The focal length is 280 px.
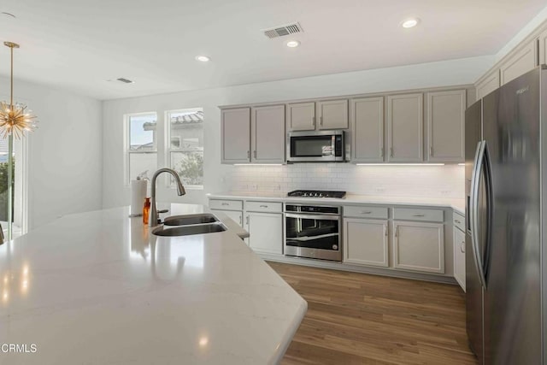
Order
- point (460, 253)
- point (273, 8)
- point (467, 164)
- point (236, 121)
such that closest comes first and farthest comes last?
point (467, 164) → point (273, 8) → point (460, 253) → point (236, 121)

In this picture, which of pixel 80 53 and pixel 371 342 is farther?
pixel 80 53

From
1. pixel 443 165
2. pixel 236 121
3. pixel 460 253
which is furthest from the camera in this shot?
pixel 236 121

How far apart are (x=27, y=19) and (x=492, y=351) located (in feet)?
14.4

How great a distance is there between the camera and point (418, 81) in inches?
148

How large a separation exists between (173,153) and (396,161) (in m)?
3.87

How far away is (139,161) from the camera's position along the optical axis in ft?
18.5

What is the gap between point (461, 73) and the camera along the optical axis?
3.57 m

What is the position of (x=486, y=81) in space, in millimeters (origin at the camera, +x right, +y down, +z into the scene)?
(2174, -1028, 2873)

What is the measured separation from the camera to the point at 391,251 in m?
3.40

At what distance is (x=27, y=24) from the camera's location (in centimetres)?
271

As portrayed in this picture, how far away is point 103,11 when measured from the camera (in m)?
2.49

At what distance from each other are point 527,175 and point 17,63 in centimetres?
535

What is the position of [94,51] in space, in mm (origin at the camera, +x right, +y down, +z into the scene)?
(-2131, -1556, 3354)

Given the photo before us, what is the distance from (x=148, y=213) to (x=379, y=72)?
11.6 ft

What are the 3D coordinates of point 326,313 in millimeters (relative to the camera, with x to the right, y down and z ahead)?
(494, 1208, 2604)

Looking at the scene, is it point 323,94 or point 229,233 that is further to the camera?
point 323,94

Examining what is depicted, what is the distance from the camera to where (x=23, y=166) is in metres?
4.52

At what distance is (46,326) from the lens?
2.24 ft

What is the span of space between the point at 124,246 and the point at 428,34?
3339mm

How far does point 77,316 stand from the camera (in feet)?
2.40

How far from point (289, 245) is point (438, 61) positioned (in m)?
3.10

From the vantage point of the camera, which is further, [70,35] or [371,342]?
[70,35]
